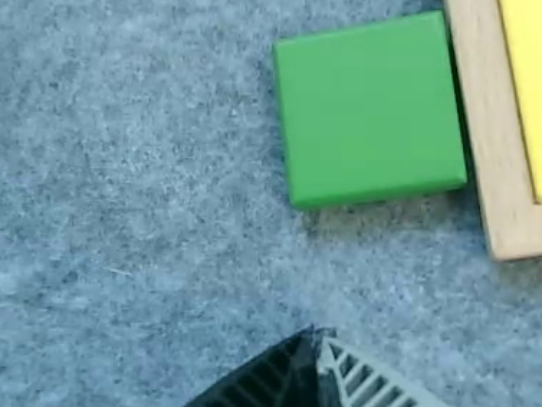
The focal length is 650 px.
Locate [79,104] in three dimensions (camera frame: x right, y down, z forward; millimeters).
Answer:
(-41, -21, 149)

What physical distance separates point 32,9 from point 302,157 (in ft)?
0.241

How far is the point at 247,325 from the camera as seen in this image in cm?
13.3

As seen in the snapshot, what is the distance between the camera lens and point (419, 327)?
125mm

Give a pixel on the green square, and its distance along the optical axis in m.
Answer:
(373, 108), 0.124 m

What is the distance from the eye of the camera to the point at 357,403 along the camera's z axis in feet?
0.321

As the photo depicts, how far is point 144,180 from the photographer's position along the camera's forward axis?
0.468ft

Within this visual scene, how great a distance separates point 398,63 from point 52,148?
7.7 cm

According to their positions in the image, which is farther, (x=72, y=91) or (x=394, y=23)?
(x=72, y=91)

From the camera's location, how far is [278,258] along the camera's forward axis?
133mm

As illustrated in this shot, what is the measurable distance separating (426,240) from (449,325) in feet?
0.057

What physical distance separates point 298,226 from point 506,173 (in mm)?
43

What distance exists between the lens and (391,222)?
0.129 meters

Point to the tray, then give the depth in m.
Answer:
(502,200), 0.117 m

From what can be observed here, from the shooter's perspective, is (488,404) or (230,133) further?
(230,133)

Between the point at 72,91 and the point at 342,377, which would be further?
the point at 72,91

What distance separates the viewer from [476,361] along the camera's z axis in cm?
12.1

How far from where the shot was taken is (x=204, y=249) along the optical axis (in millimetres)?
137

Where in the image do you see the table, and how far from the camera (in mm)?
[55,194], 147 mm

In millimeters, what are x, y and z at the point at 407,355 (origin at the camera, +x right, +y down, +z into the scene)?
(27, 30, 124)
